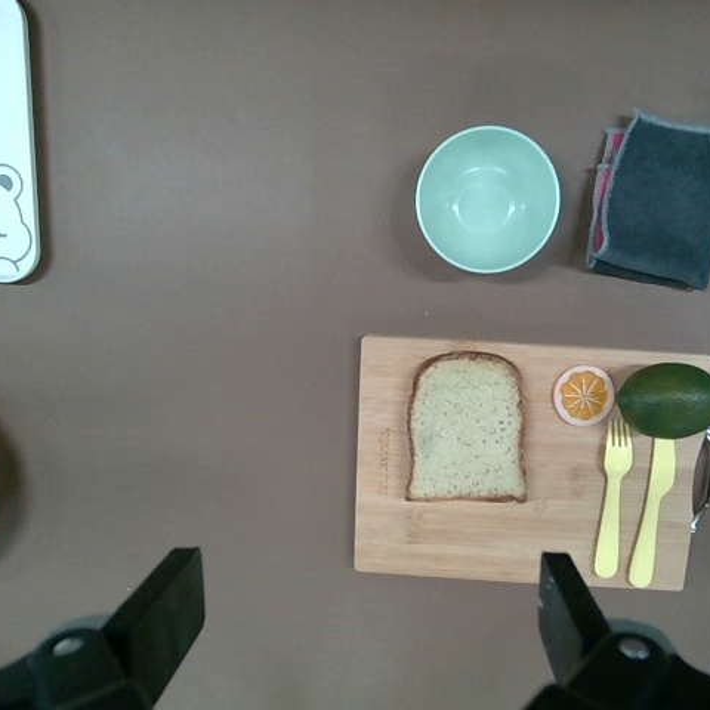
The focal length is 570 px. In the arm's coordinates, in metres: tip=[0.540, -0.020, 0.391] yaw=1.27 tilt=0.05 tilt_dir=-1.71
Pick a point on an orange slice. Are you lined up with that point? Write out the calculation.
Orange slice: pixel (583, 391)
Spot straight below the gripper: (420, 370)
Offset right in the image ≈ 0.151 m
Offset up in the image ≈ -0.020 m
Image right, in the arm's axes = (cos(yaw), sin(yaw)) = (cos(1.27), sin(1.27)) = (0.296, 0.955)
Image up, in the arm's axes = (-sin(yaw), cos(yaw)) = (-0.955, 0.296)
Move = offset right · image right + offset up · image up = 0.151 · (0.296, 0.955) + (-0.020) · (-0.955, 0.296) = (0.064, 0.138) m
Target = tip + move = (0.540, -0.020) + (0.064, 0.138) = (0.604, 0.118) m
Length of the move = √(0.064² + 0.138²) = 0.152 m
Lined up (within 0.02 m)? 0.152 ≥ 0.02, so no
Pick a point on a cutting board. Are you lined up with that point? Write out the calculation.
Cutting board: pixel (451, 539)
Spot straight below the gripper: (420, 370)
Offset right in the image ≈ 0.028 m
Offset up in the image ≈ -0.169 m
Image right, in the arm's axes = (cos(yaw), sin(yaw)) = (cos(1.27), sin(1.27)) = (0.296, 0.955)
Image up, in the arm's axes = (-sin(yaw), cos(yaw)) = (-0.955, 0.296)
Move = offset right · image right + offset up · image up = 0.028 · (0.296, 0.955) + (-0.169) · (-0.955, 0.296) = (0.170, -0.023) m
Target = tip + move = (0.540, -0.020) + (0.170, -0.023) = (0.710, -0.043) m
Length of the move = √(0.170² + (-0.023)²) = 0.172 m
Lined up (within 0.02 m)? 0.172 ≥ 0.02, so no
